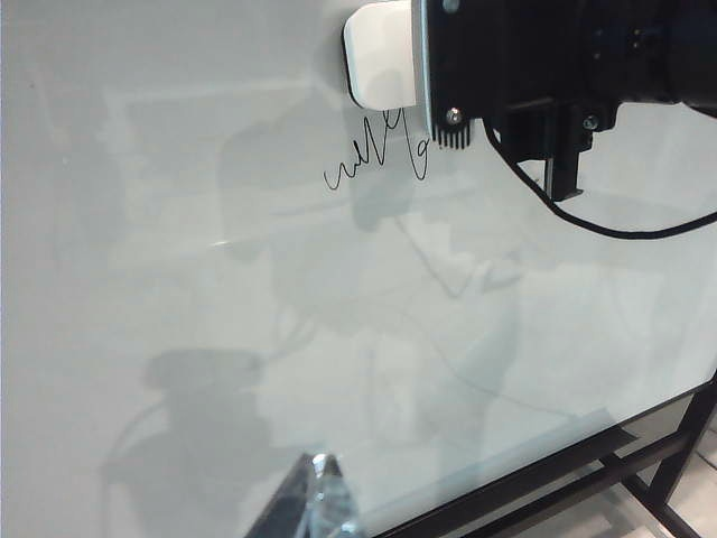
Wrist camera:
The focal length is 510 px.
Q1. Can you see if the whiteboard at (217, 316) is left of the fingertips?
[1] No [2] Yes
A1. 2

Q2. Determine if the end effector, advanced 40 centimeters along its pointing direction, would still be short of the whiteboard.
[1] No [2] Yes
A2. 1

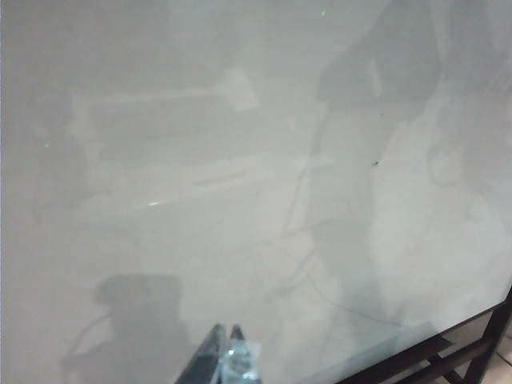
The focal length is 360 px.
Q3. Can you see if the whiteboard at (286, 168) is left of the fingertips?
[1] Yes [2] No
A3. 2

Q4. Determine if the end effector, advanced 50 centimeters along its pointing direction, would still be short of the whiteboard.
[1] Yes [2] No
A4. 2

